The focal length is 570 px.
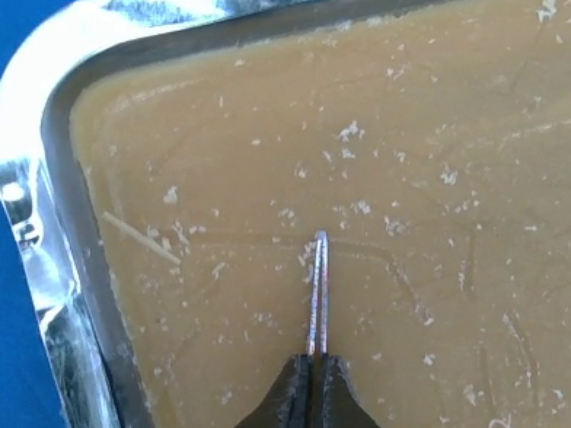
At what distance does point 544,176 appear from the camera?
0.146 m

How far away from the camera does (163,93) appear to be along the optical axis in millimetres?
152

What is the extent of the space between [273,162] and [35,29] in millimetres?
68

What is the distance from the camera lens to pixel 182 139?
152mm

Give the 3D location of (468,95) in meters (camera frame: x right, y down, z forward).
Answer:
(0.048, -0.031, 0.147)

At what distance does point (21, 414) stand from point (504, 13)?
0.166 meters

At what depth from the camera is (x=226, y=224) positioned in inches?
5.97

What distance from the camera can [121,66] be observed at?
150 mm

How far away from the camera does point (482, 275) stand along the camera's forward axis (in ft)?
0.483

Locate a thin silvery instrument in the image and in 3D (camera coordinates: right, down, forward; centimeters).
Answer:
(319, 296), at (0.9, 2.2, 15.0)

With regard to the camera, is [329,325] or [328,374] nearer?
[328,374]

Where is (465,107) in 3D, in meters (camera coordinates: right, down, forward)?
(0.047, -0.028, 0.147)

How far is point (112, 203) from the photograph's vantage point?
0.503ft

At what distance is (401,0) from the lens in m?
0.144

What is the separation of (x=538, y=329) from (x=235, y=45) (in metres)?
0.109
